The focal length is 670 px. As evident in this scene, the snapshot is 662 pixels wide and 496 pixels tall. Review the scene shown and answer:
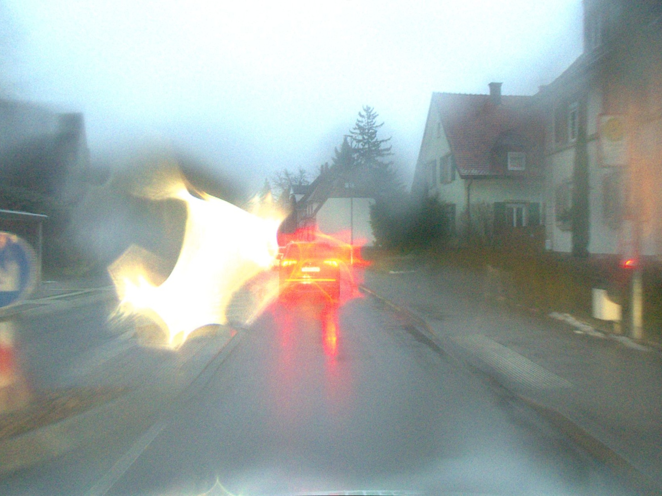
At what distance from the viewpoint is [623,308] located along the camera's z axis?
404 inches

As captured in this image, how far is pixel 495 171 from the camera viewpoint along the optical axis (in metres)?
36.5

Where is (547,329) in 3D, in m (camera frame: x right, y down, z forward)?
(3.74, 1.34, 11.44)

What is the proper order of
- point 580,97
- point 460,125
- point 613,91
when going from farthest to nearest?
point 460,125
point 580,97
point 613,91

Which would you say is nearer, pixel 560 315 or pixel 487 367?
pixel 487 367

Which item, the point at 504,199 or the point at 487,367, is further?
the point at 504,199

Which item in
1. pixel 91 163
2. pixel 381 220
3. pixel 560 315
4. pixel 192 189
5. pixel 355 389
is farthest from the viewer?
pixel 381 220

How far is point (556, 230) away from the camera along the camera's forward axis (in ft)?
80.9

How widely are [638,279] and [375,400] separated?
5.09 m

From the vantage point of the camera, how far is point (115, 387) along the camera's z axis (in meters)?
6.52

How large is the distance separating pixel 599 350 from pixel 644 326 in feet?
2.60

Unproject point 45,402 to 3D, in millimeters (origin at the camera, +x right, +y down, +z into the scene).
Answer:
(-2474, 1277, 5854)

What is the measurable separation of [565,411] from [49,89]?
5.09m

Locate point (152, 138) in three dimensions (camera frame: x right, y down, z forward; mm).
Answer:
(-3081, -1812, 11615)

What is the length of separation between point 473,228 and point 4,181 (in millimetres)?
25831

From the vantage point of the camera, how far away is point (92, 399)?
5.99 m

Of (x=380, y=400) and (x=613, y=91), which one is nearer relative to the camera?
(x=380, y=400)

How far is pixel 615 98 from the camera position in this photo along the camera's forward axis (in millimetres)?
19880

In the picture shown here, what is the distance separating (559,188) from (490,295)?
8285 millimetres

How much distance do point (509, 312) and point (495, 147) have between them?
25743mm

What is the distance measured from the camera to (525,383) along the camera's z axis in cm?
753

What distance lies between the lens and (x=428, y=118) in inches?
1652

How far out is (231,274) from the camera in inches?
473
